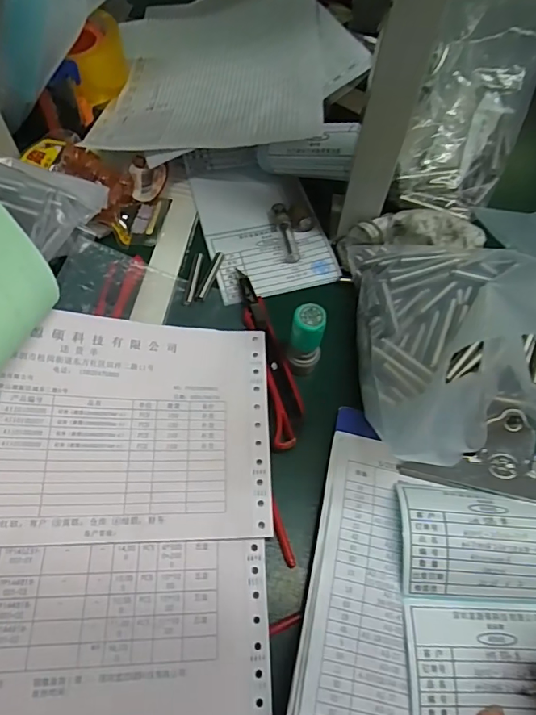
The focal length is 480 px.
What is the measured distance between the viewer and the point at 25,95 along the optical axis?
1.320ft

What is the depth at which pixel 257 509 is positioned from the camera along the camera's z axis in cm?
28.5

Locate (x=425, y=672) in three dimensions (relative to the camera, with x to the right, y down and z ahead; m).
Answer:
(0.082, 0.163, 0.246)

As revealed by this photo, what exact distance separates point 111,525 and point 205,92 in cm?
39.6

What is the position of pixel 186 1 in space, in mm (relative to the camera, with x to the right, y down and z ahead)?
(-99, -432, 577)

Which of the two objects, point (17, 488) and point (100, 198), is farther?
point (100, 198)

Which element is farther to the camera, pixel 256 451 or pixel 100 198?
pixel 100 198

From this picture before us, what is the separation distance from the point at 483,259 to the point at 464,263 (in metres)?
0.013

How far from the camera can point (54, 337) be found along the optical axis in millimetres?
293

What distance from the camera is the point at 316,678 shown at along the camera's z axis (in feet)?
0.793

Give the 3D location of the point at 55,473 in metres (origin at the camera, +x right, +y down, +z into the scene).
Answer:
(-0.126, 0.069, 0.282)

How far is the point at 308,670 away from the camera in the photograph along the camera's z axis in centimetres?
24.3

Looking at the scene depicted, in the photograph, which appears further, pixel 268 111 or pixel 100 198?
pixel 268 111

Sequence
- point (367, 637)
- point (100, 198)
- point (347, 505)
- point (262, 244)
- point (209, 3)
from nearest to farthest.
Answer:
point (367, 637) < point (347, 505) < point (100, 198) < point (262, 244) < point (209, 3)

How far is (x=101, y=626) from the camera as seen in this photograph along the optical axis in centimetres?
25.3

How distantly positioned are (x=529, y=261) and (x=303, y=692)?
285 mm

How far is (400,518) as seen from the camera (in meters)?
0.278

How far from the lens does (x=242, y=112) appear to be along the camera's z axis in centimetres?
41.8

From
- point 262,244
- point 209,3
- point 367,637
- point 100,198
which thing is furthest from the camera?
point 209,3

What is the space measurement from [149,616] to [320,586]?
0.094m

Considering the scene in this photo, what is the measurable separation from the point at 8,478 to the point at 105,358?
0.089 meters

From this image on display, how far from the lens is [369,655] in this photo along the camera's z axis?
0.819ft

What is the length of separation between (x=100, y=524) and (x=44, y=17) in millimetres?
353
